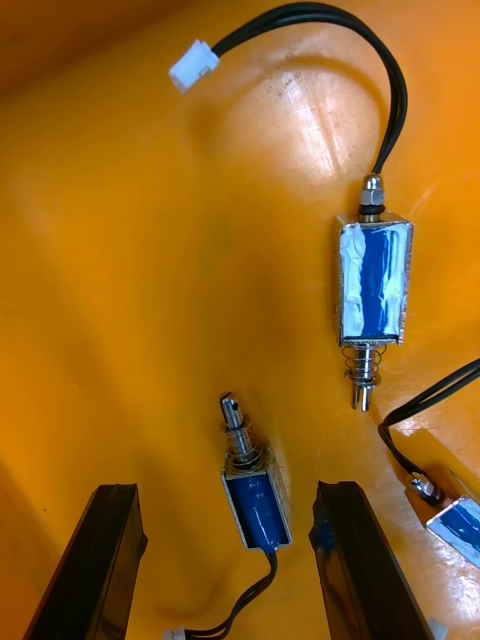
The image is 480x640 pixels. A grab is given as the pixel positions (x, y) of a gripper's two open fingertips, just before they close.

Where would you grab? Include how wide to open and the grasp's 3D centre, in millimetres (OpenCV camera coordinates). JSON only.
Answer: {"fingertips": [[289, 307], [441, 288]], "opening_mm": 39, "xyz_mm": [35, -3, 103]}

